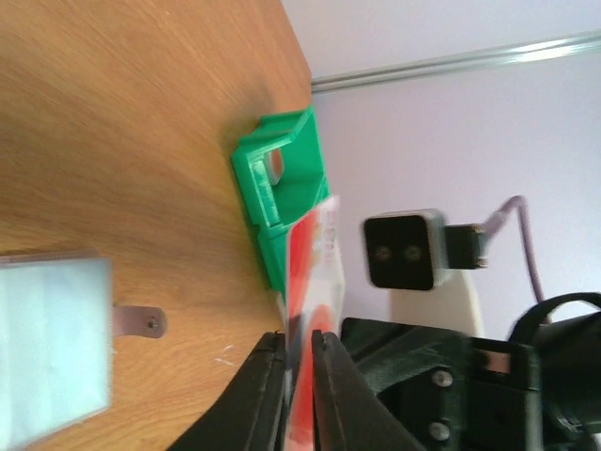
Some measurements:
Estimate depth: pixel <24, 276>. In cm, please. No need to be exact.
Around 19 centimetres.
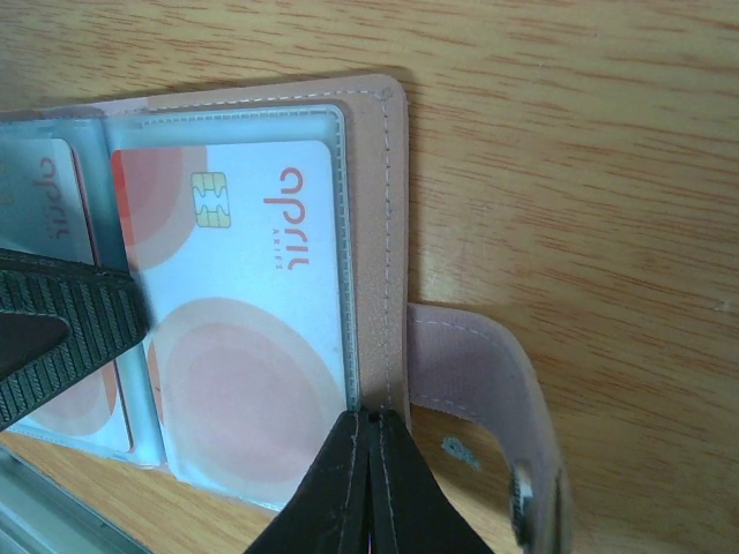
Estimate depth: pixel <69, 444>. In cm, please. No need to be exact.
Around 14 centimetres.
